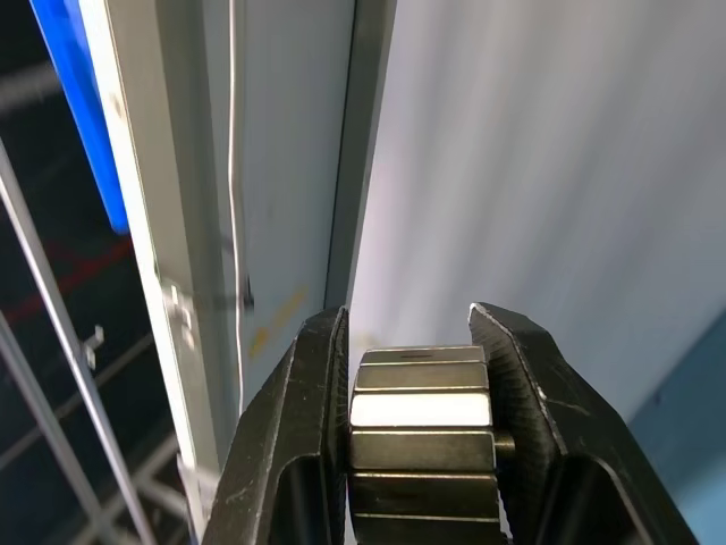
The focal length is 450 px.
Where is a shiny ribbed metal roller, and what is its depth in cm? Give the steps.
Pixel: (422, 481)
Edges: (350, 448), (494, 444)
Span in pixels = √((494 − 350)² + (448 − 444)²) = 144 px
Physical span ≈ 2.3 cm
Depth = focal length × physical span / span in pixels = 450 × 2.3 / 144 = 7.2 cm
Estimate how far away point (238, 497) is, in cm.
5.9
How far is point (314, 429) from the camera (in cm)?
6.2
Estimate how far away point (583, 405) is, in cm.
6.4
